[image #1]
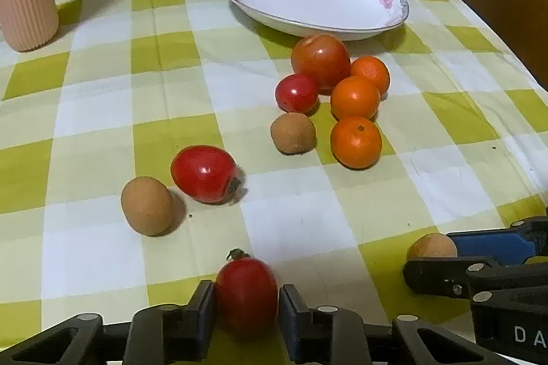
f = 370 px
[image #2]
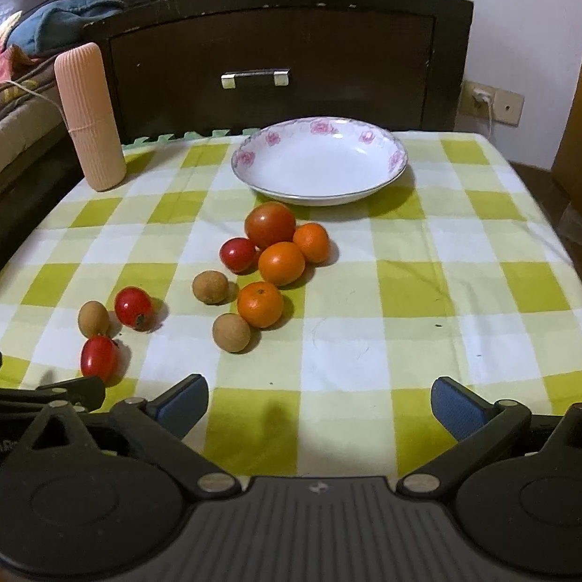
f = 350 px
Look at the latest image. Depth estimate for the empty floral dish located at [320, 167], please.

The distance from the camera to the empty floral dish located at [320, 167] is 37.2 centimeters.

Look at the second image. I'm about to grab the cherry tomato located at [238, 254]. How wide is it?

Edge to edge, the cherry tomato located at [238, 254] spans 2.8 centimeters.

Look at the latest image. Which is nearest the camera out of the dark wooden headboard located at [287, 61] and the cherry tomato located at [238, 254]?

Between the dark wooden headboard located at [287, 61] and the cherry tomato located at [238, 254], the one that comes first in depth is the cherry tomato.

